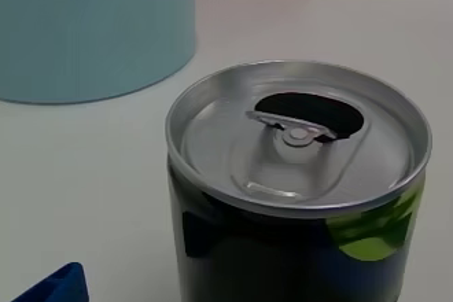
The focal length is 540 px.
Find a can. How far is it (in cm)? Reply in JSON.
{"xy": [294, 221], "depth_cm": 9.0}
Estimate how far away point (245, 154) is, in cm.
10.4
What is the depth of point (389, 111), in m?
0.117
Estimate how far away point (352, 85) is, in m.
0.125
